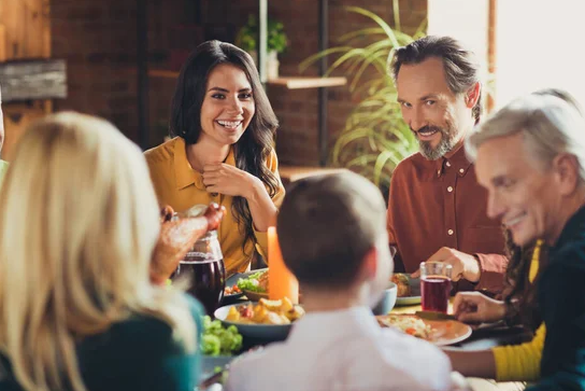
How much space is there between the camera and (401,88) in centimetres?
295

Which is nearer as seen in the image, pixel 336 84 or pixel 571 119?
pixel 571 119

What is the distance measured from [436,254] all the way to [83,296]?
1286 millimetres

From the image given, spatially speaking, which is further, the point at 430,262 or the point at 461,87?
the point at 461,87

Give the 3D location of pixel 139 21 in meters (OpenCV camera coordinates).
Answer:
(-0.82, -0.93, 5.11)

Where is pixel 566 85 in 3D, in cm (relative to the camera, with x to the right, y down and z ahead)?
(125, -50, 438)

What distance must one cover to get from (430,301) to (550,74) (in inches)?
100

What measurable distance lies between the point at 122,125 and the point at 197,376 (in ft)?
14.0

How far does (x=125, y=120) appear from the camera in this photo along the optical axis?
5.58 m

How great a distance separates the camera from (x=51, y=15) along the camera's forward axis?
5152 millimetres

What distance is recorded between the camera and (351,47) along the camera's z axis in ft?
15.6

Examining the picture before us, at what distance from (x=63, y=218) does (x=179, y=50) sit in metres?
4.08

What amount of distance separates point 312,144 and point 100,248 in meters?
3.80

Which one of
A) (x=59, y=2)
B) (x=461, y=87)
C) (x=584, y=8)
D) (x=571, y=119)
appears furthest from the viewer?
(x=59, y=2)

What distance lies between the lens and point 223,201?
9.47 feet

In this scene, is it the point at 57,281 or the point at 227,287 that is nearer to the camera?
the point at 57,281

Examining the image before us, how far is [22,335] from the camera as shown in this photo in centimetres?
131

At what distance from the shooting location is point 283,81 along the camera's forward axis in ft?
15.3

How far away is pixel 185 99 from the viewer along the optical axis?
9.78 ft

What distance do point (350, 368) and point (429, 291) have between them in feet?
2.71

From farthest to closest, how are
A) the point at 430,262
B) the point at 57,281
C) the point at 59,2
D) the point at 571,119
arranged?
the point at 59,2 > the point at 430,262 > the point at 571,119 > the point at 57,281

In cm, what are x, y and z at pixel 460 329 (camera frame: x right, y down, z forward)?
(36, 28, 202)

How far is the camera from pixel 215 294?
2.11 m
